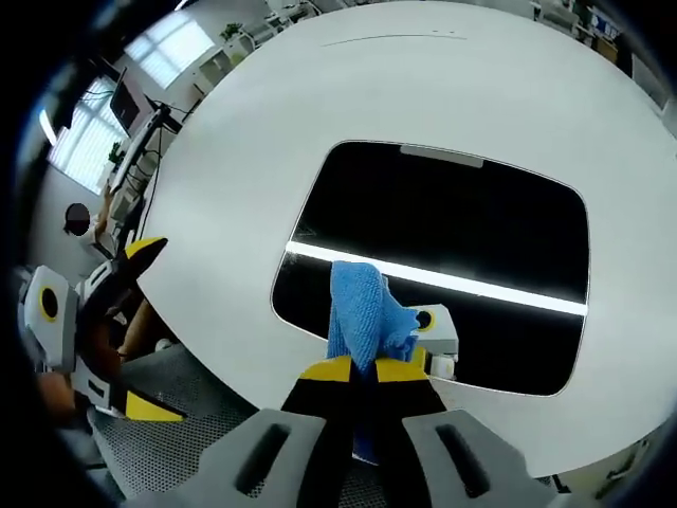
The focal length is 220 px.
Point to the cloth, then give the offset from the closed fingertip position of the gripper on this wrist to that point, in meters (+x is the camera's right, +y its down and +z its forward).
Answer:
(365, 308), offset (-0.004, -0.030, -0.020)

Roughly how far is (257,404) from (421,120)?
299 mm

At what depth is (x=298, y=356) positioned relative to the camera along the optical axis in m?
0.150

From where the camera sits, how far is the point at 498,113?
0.156 meters

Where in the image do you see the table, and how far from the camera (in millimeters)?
(266, 118), 261 millimeters

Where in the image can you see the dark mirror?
(456, 227)

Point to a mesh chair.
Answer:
[169,445]

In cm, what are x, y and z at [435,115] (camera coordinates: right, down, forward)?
(8.4, -13.9, 17.6)

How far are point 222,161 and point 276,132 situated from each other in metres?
0.095

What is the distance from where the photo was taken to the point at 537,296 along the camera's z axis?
0.345ft

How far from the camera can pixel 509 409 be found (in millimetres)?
94

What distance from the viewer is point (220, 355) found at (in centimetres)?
17.1

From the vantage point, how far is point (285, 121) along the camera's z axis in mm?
241

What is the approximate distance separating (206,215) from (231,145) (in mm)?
120

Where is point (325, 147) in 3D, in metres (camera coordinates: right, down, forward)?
(-0.024, -0.108, 0.201)

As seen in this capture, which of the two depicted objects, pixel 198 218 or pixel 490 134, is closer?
pixel 490 134

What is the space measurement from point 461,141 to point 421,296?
0.461 feet

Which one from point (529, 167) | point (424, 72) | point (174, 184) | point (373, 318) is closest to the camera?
point (373, 318)

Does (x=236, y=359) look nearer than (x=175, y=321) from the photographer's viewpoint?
Yes

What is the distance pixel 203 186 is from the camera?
10.13 inches

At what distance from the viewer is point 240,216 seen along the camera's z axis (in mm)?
209
